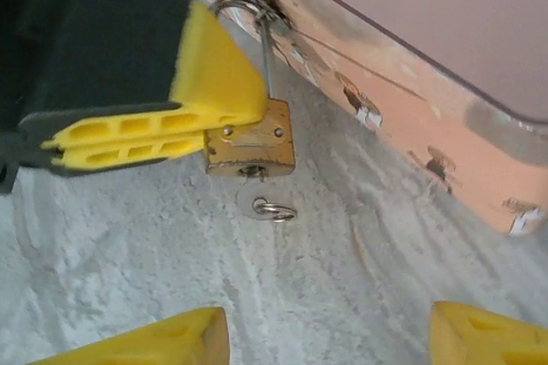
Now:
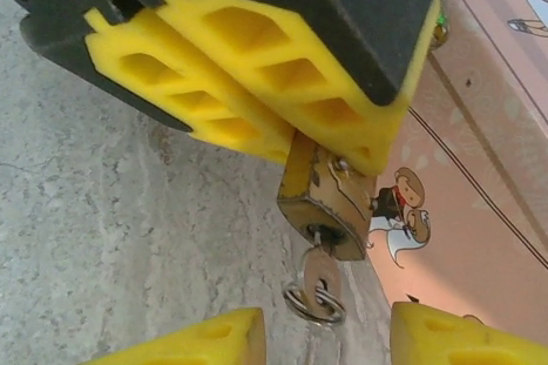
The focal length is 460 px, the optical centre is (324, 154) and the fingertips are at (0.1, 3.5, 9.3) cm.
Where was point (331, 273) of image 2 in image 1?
[266, 188]
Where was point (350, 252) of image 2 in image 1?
[279, 171]
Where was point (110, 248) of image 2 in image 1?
[207, 228]
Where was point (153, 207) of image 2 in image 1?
[219, 192]
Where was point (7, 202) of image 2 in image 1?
[150, 233]
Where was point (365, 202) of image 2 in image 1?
[269, 136]
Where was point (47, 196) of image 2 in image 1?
[165, 219]
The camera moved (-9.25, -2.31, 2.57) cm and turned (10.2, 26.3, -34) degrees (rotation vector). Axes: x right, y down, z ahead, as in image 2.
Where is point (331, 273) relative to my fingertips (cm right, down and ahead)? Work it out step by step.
Same point in image 1: (266, 188)
Lens distortion: small
With the camera's turn undone = (266, 188) rotated by (-10.2, -26.3, 34) degrees = (-10, 165)
Shift in x = -10 - 331 = -341 px
Pixels from centre = -10 - 324 = -334 px
Depth = (focal length * move right - pixels from centre * move ahead) / shift = (460 * (-9.25) - (-334) * 2.57) / (-341) = (-4255 - (-858.38)) / (-341) = -3396.62 / (-341) = 10.0 cm
Right of the camera = (x - centre x) * depth / focal length = (331 - 324) * 10.0 / 460 = 0.2 cm
Down from the camera = (y - centre y) * depth / focal length = (273 - 154) * 10.0 / 460 = 2.6 cm
From the fingertips = (right, down, depth) - fingertips = (0.2, 2.6, 10.0) - (0.1, 3.5, 9.3) = (0.1, -0.9, 0.7) cm
Between the fingers? maybe
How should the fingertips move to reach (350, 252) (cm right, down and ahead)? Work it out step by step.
Same point in image 1: (279, 171)
Lens distortion: small
With the camera's turn undone = (279, 171) rotated by (-10.2, -26.3, 34) degrees = (19, 157)
Shift in x = 19 - 350 = -331 px
Pixels from centre = 19 - 324 = -305 px
Depth = (focal length * move right - pixels from centre * move ahead) / shift = (460 * (-9.25) - (-305) * 2.57) / (-331) = (-4255 - (-783.85)) / (-331) = -3471.15 / (-331) = 10.5 cm
Right of the camera = (x - centre x) * depth / focal length = (350 - 324) * 10.5 / 460 = 0.6 cm
Down from the camera = (y - centre y) * depth / focal length = (252 - 154) * 10.5 / 460 = 2.2 cm
From the fingertips = (right, down, depth) - fingertips = (0.6, 2.2, 10.5) - (0.1, 3.5, 9.3) = (0.5, -1.3, 1.2) cm
Between the fingers? no
